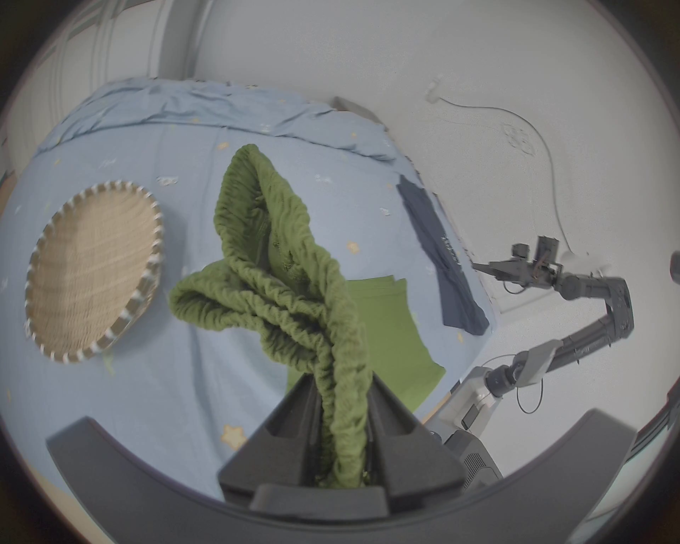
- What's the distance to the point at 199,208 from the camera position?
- 11.6 inches
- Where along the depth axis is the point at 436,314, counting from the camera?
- 19.2 inches
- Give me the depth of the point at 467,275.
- 27.9 inches
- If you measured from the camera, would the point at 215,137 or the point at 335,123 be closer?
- The point at 215,137
